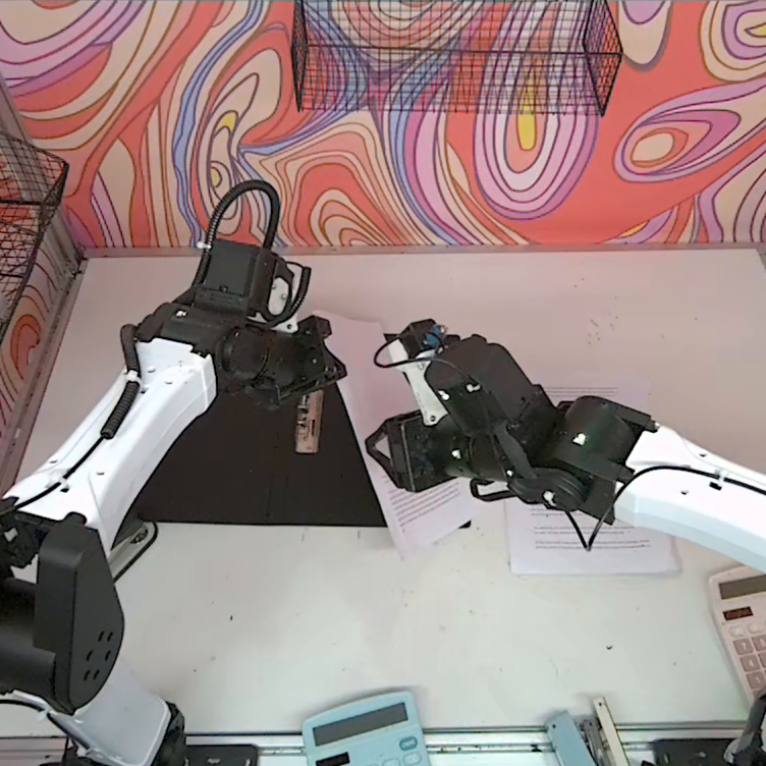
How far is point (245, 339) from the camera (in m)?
0.650
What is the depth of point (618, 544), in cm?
91.7
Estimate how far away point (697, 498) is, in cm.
49.6
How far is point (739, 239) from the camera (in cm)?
129.4
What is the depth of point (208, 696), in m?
0.848
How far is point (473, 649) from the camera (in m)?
0.845
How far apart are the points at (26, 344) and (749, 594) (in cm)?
104.7
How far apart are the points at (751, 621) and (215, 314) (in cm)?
67.6
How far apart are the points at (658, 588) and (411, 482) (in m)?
0.407
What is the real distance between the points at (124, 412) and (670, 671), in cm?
66.3
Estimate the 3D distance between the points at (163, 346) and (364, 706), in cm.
43.8
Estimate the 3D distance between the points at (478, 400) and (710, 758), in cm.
49.8
